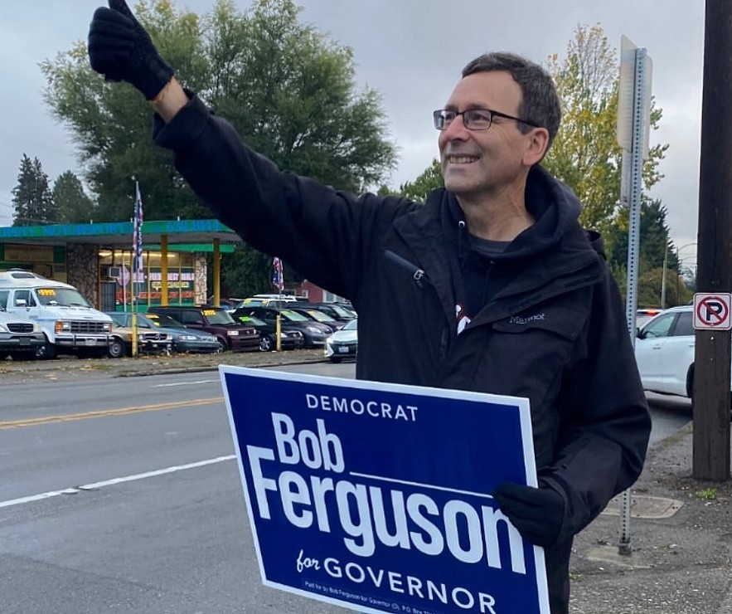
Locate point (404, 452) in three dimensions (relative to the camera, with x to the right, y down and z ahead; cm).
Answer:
(9, 34, 213)

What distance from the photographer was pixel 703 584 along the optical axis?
17.6ft

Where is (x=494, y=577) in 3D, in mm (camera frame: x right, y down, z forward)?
(298, 625, 2107)

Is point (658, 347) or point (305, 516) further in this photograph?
point (658, 347)

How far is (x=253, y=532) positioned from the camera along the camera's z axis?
247 centimetres

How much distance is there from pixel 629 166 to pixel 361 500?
4476 millimetres

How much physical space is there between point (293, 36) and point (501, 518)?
49.5 meters

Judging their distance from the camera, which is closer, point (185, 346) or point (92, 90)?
point (185, 346)

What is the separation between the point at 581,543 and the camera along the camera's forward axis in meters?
6.29

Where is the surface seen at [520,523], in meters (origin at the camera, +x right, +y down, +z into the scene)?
(0.34, 0.48, 2.00)

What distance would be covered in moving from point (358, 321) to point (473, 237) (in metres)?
0.37

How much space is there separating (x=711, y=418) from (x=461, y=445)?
272 inches

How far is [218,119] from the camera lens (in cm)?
221

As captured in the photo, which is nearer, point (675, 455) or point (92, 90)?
point (675, 455)

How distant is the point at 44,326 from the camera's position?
24.2 meters

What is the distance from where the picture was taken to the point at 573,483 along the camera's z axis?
2.10 meters

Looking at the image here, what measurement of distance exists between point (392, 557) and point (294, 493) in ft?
1.00

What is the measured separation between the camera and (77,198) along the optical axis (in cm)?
7600

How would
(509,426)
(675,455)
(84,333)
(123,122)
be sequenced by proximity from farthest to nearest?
(123,122), (84,333), (675,455), (509,426)

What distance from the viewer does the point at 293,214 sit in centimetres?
234

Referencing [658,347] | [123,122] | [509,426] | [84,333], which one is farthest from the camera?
[123,122]

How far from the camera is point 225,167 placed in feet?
7.16

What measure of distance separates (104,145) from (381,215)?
50063 mm
